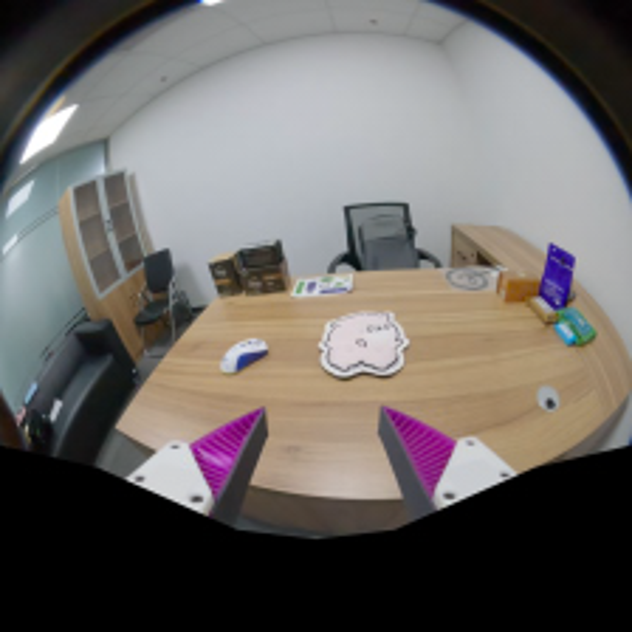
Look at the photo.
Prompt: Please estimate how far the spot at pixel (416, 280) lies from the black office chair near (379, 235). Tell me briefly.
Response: roughly 0.68 m

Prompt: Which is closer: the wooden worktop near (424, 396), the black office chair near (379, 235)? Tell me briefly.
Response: I'd say the wooden worktop.

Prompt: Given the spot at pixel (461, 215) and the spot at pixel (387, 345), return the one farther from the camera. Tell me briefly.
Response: Probably the spot at pixel (461, 215).

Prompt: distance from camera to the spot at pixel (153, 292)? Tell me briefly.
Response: Its depth is about 2.04 m.

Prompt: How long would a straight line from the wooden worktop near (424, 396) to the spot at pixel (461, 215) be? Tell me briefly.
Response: About 1.86 m apart.

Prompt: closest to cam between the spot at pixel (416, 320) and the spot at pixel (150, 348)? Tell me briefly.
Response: The spot at pixel (416, 320) is the nearer one.

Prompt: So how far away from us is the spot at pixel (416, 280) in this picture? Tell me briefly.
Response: It's roughly 0.77 m from the lens.

